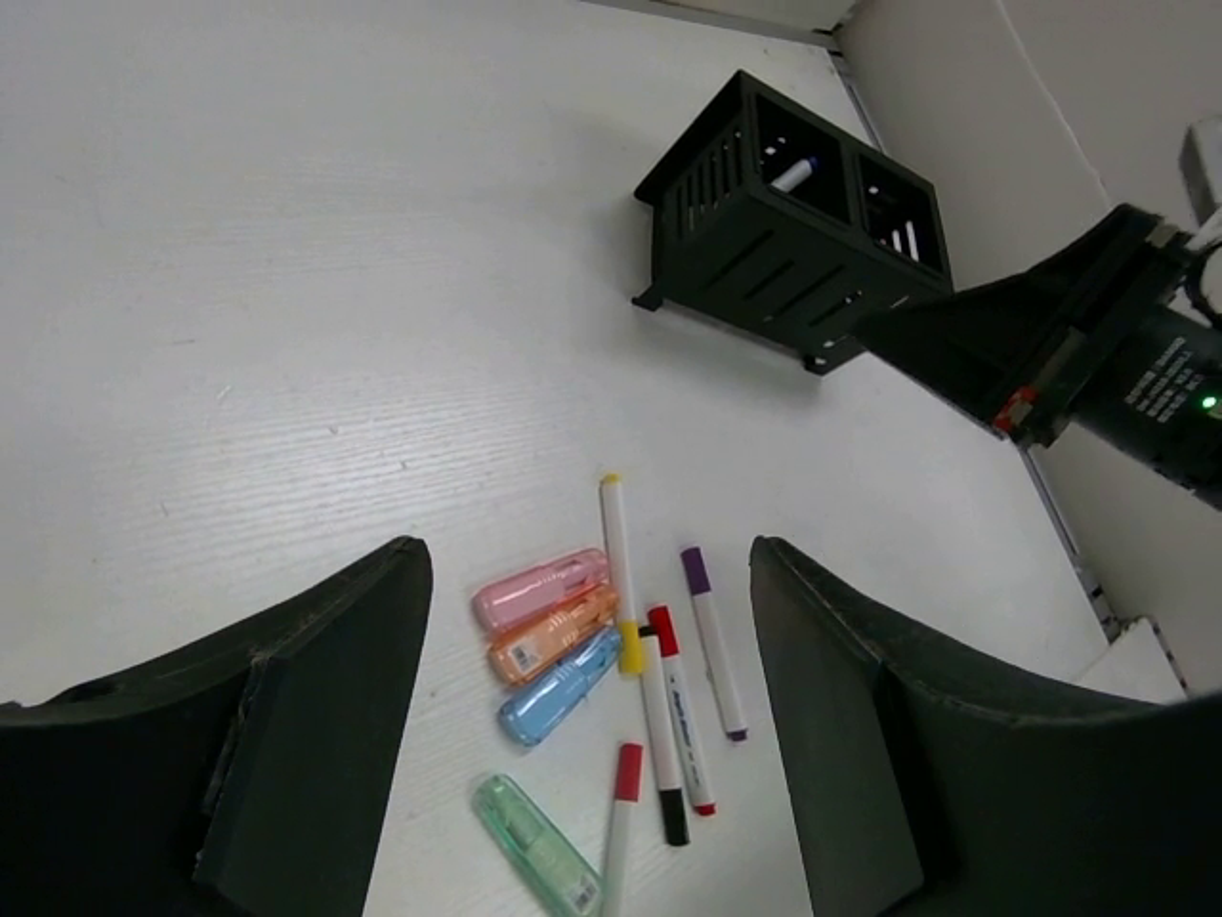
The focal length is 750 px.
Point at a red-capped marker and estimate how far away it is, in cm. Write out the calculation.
Position in the image: (659, 616)
Opposite edges: (656, 606), (705, 814)
Apparent size = √((705 - 656)² + (814 - 606)²) = 214 px
Actual size ≈ 12.2 cm
Depth = focal length × actual size / apparent size = 750 × 12.2 / 214 = 42.8 cm
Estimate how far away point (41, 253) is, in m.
0.350
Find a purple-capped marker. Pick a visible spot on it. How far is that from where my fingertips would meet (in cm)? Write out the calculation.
Where the fingertips would meet: at (587, 550), depth ≈ 14.9 cm
Purple-capped marker: at (694, 562), depth ≈ 48.4 cm
Ahead = object depth - fingertip depth = 48.4 - 14.9 = 33.5 cm
Right of the fingertips ≈ 5.6 cm
Down from the fingertips ≈ 4.4 cm
Distance = √(ahead² + right² + down²) = √(33.5² + 5.6² + 4.4²) = 34.2 cm
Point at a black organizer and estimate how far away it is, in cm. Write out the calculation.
Position in the image: (787, 268)
Opposite edges: (742, 328), (855, 137)
Apparent size = √((855 - 742)² + (328 - 137)²) = 222 px
Actual size ≈ 15.0 cm
Depth = focal length × actual size / apparent size = 750 × 15.0 / 222 = 50.7 cm
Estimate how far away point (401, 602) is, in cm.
12.9
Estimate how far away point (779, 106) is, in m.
0.482
